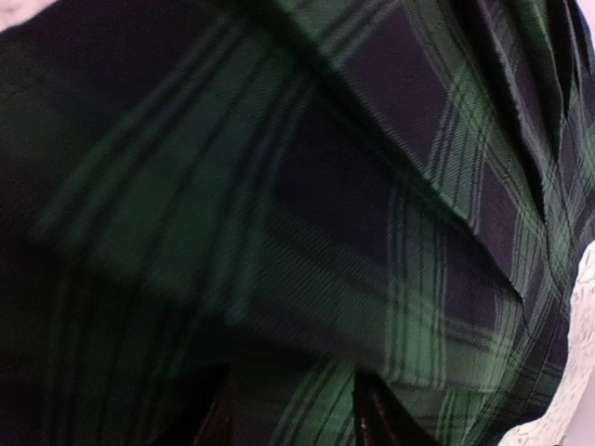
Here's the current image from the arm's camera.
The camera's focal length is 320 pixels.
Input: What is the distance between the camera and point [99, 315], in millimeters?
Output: Around 68 millimeters.
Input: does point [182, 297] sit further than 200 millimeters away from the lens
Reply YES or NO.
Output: NO.
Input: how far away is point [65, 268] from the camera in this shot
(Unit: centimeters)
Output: Around 6 centimeters.
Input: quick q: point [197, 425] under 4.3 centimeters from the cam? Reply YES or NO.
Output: NO.
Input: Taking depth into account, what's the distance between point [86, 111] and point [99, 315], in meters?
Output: Around 0.05 meters.
